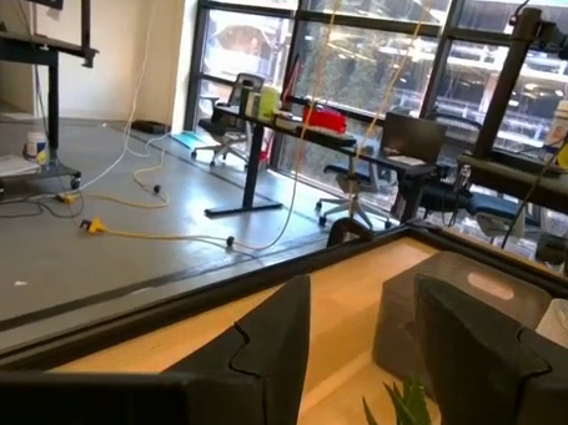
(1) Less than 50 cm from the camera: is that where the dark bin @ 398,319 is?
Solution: yes
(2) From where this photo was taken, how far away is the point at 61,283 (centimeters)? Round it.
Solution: around 209 cm
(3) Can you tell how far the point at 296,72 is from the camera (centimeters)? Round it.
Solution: around 444 cm
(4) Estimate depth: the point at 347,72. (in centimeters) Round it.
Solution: around 397 cm
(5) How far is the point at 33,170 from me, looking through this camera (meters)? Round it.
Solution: around 3.13 m
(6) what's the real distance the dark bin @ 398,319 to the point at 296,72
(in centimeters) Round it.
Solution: around 437 cm
